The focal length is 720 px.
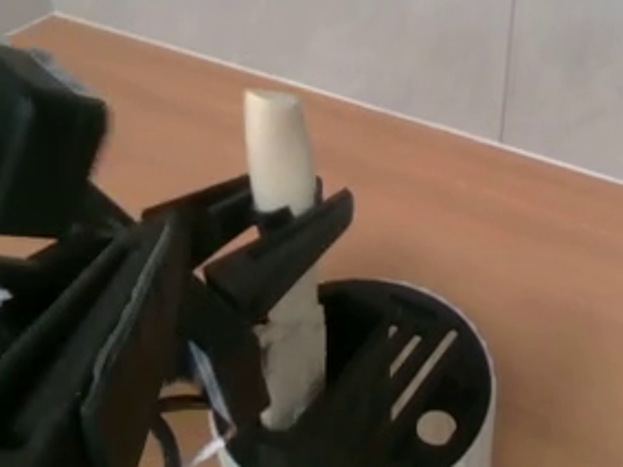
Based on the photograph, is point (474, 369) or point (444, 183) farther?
point (444, 183)

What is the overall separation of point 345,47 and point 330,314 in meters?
0.55

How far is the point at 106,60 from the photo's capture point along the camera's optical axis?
111.3 cm

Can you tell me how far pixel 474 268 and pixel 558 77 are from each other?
229mm

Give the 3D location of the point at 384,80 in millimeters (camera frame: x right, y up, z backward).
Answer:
(93, 192, -901)

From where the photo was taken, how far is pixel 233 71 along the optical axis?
3.426 feet

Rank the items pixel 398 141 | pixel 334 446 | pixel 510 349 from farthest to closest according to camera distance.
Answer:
pixel 398 141, pixel 510 349, pixel 334 446

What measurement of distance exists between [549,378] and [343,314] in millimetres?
281

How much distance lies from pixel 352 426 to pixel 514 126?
553 millimetres

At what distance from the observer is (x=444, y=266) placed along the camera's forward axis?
74.4 centimetres

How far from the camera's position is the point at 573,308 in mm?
682

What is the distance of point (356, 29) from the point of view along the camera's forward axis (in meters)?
0.88

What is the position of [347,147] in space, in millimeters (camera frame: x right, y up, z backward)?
(46, 106, -899)

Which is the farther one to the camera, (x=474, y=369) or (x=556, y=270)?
(x=556, y=270)

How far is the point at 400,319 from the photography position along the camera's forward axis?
0.42m

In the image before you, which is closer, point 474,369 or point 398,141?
point 474,369

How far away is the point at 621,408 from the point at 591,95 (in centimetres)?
34.1

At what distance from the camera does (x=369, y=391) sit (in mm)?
385

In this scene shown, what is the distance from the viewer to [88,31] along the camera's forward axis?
1173 millimetres

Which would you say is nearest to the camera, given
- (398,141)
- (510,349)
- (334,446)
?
(334,446)

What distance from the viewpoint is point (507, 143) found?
0.84m

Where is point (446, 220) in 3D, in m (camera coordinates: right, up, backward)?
(0.152, 0.015, -0.799)

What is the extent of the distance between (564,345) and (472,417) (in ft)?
1.06
